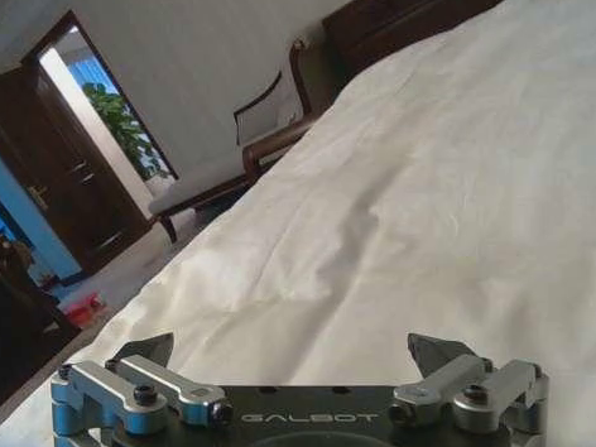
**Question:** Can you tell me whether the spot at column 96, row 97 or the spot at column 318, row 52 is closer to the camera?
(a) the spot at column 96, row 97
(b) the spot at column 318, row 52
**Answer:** (b) the spot at column 318, row 52

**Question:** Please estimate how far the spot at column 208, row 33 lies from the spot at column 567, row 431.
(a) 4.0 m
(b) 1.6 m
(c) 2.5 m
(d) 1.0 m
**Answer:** (a) 4.0 m

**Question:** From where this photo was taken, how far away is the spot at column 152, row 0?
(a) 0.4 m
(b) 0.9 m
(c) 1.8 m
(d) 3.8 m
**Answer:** (d) 3.8 m

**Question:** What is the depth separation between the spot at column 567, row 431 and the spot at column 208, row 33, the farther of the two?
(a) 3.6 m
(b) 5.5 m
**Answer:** (a) 3.6 m

